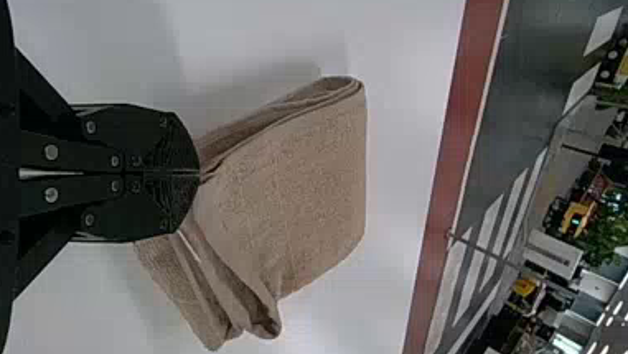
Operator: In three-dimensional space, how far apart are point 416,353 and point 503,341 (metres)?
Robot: 4.98
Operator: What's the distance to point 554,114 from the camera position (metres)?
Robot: 5.32
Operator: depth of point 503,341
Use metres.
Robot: 8.06
